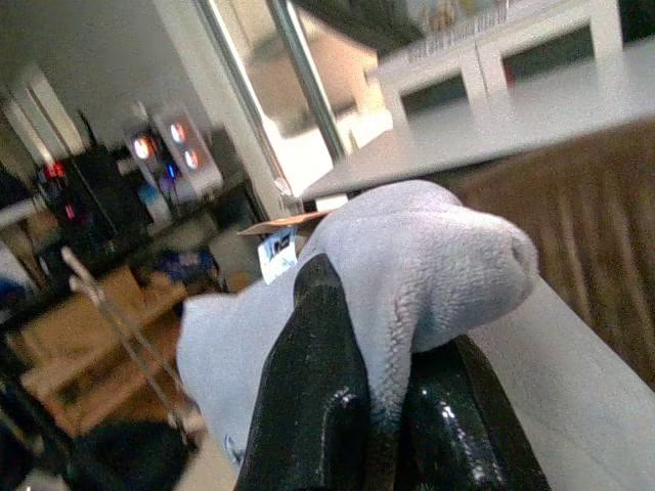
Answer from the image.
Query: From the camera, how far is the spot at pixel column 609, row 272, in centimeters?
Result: 53.7
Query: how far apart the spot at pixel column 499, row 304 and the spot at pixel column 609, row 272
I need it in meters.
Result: 0.587
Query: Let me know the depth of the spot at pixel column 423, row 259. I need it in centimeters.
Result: 6.1
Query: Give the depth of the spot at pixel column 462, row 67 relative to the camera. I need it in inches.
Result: 49.3
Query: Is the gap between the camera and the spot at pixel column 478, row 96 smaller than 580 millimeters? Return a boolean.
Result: false
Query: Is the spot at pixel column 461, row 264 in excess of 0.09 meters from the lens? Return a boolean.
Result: false
